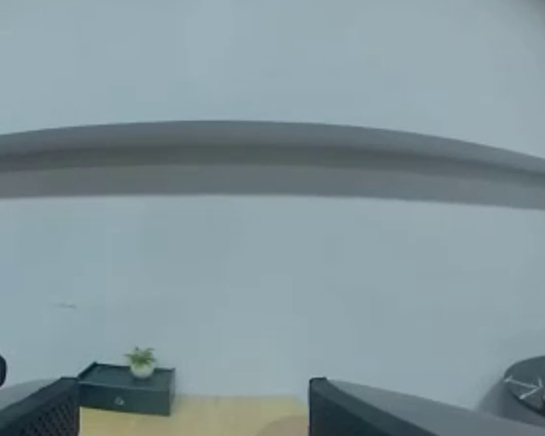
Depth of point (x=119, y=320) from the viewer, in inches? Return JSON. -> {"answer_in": 28.2}
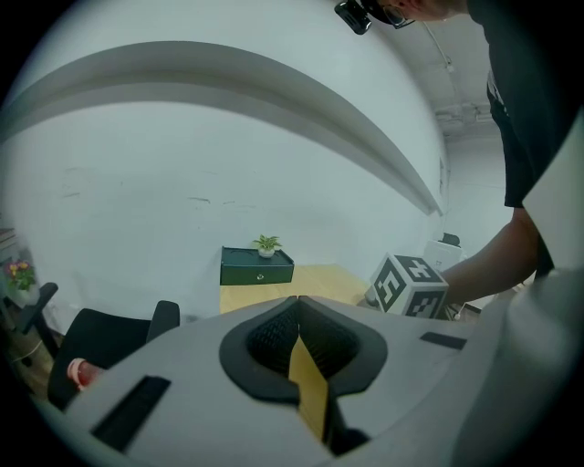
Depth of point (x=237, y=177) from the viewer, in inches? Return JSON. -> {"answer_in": 17.6}
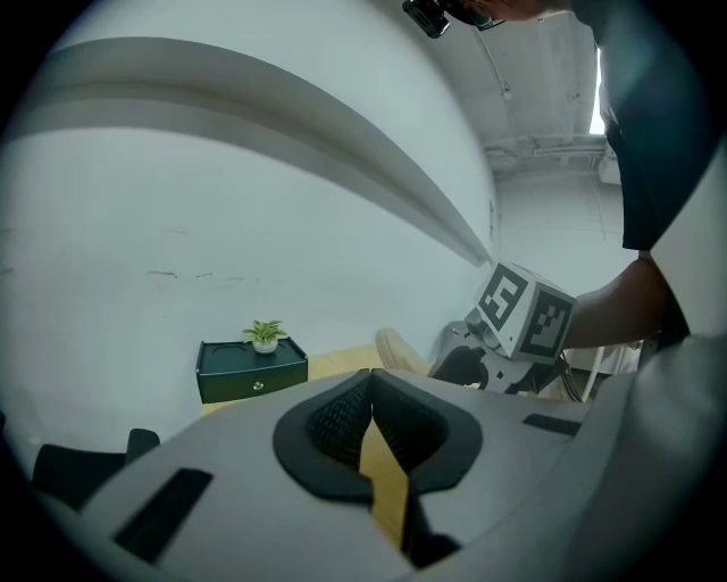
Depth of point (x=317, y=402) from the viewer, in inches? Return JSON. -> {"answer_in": 2.7}
